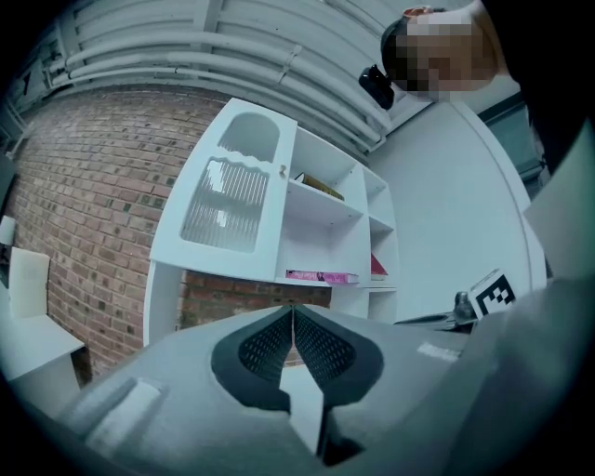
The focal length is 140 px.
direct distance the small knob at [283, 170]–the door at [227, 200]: 19.5cm
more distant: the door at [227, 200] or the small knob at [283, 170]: The small knob
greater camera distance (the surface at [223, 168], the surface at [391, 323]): The surface at [391, 323]
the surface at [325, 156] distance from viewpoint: 68.4cm
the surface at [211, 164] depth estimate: 33.2cm
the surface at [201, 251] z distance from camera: 28.0cm
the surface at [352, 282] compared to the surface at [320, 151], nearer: The surface at [352, 282]
